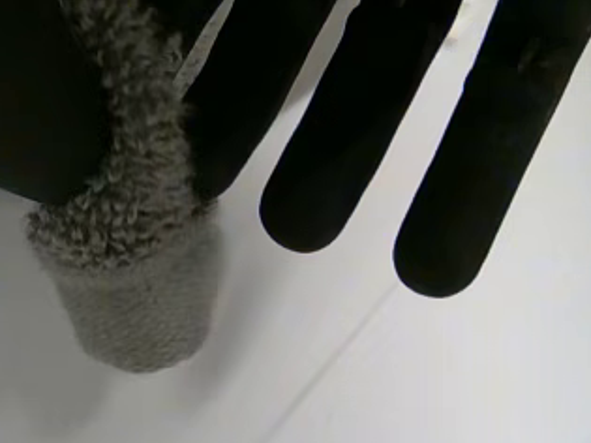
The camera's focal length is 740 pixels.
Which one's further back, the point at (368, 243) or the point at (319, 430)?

point at (368, 243)

